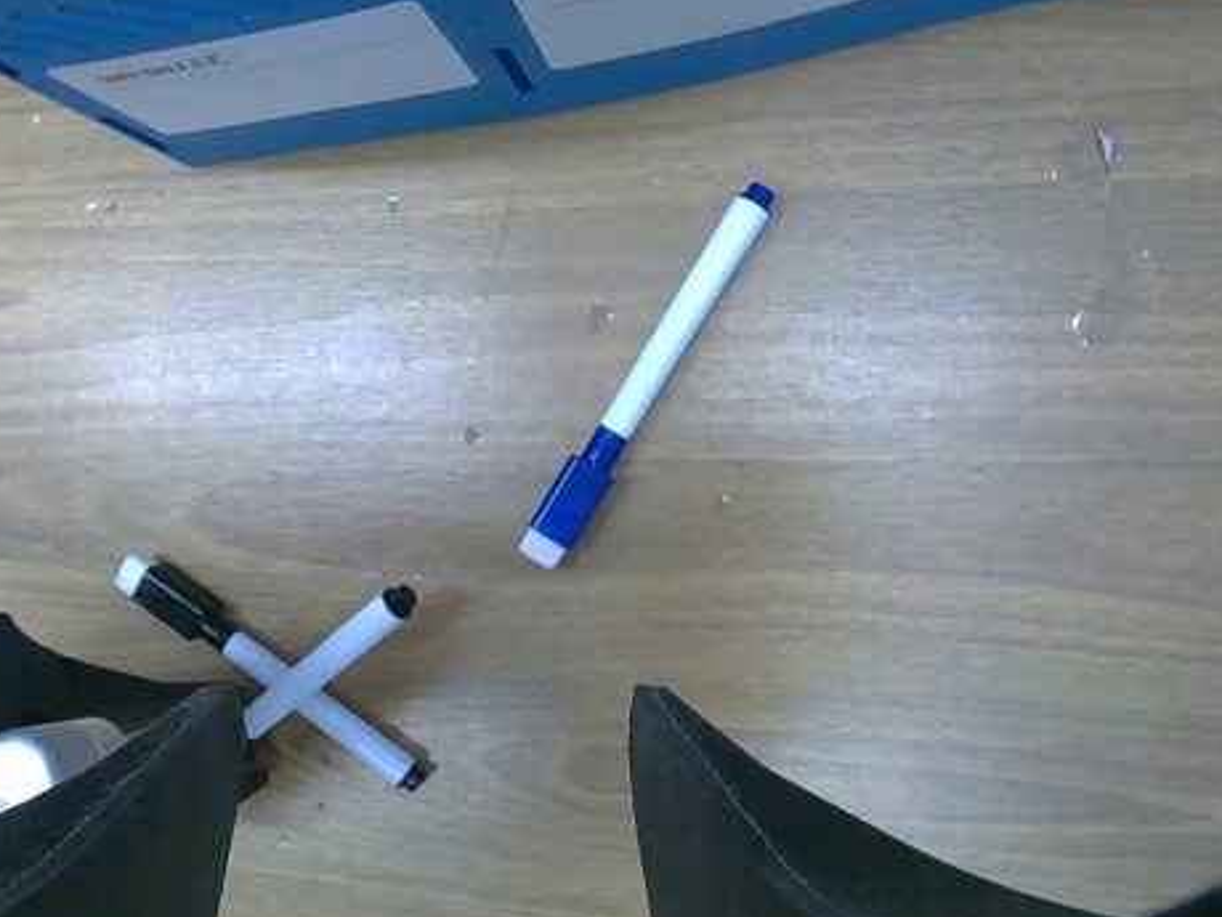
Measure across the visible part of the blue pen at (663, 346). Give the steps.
Real span: about 11.2 cm
Opposite edges: (535, 563), (760, 183)
Span in the image = sqrt((760 - 535)^2 + (563 - 183)^2) = 442 px
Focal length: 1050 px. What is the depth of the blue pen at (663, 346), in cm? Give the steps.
Depth = focal length * real span / span in the image = 1050 * 11.2 / 442 = 26.6 cm
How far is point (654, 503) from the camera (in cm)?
28.4
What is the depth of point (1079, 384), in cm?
25.3
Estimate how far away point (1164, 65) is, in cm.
24.1
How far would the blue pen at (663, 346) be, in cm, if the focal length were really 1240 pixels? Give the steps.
Depth = focal length * real span / span in the image = 1240 * 11.2 / 442 = 31.4 cm
